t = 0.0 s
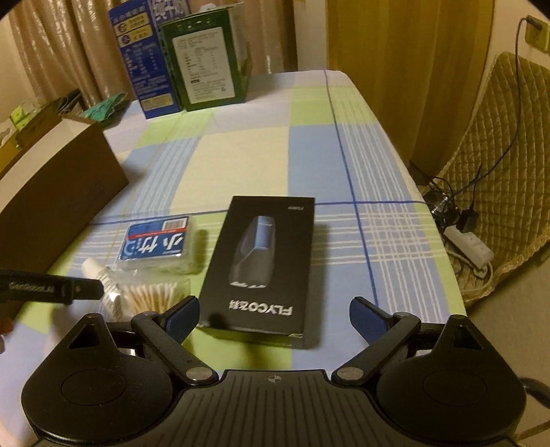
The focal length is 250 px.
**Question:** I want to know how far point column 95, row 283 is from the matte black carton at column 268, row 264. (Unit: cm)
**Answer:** 16.3

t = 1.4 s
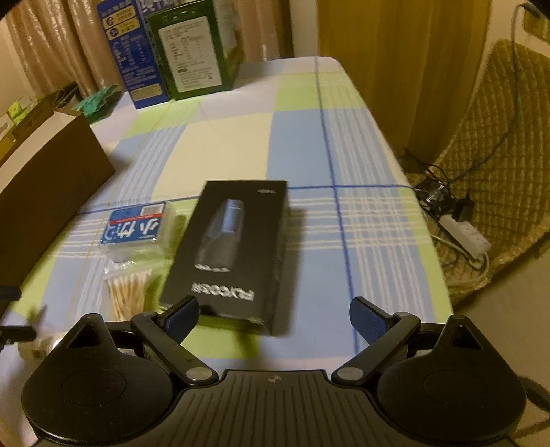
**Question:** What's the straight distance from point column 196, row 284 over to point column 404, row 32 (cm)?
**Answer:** 74.2

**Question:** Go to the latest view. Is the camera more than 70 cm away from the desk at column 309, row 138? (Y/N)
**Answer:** N

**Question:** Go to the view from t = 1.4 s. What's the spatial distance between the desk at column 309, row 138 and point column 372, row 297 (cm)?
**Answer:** 23.4

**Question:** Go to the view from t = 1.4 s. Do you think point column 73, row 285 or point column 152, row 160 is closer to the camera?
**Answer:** point column 73, row 285

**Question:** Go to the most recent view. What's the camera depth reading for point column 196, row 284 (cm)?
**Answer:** 18.4

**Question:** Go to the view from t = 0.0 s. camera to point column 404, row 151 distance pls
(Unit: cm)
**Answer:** 76.2

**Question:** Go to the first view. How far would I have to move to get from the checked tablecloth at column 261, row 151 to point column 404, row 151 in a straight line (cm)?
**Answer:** 63.5

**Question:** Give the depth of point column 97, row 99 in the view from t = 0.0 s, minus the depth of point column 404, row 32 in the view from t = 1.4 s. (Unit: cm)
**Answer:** 81.9

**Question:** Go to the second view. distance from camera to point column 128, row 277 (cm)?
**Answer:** 22.3

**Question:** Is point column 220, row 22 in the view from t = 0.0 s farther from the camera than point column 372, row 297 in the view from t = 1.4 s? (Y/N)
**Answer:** Y

